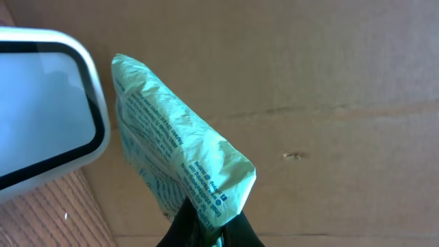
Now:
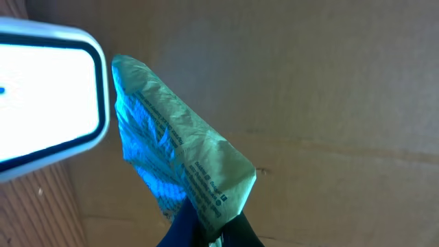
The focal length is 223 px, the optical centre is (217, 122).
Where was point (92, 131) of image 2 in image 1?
[91, 140]
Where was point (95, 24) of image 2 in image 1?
[83, 32]
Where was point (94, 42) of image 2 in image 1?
[73, 42]
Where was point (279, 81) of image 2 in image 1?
[291, 43]
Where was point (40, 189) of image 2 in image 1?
[65, 213]
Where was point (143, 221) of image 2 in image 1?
hidden
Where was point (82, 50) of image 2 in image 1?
[61, 53]
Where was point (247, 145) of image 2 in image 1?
[270, 128]
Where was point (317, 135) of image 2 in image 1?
[353, 99]
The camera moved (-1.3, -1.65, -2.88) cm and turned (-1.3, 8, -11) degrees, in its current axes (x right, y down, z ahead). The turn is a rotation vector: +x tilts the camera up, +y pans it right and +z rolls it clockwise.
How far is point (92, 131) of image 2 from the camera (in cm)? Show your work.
In image 1: (91, 140)
Lens distortion: small
With the camera's turn undone = (91, 140) rotated by (1.3, -8, 11) degrees = (46, 107)
Disparity in x = 46 - 92 = -46 px
Pixels from centre = 46 - 217 = -171 px
Depth = (focal length * move right - pixels from centre * move ahead) / disparity = (223 * (-1.3) - (-171) * (-2.88)) / (-46) = (-289.9 - 492.48) / (-46) = -782.38 / (-46) = 17.0 cm
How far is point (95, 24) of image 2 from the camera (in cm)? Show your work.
In image 1: (83, 32)
Lens distortion: small
With the camera's turn undone = (83, 32) rotated by (1.3, -8, 11) degrees = (58, -13)
Disparity in x = 58 - 95 = -37 px
Pixels from centre = 58 - 217 = -159 px
Depth = (focal length * move right - pixels from centre * move ahead) / disparity = (223 * (-1.3) - (-159) * (-2.88)) / (-37) = (-289.9 - 457.92) / (-37) = -747.82 / (-37) = 20.2 cm
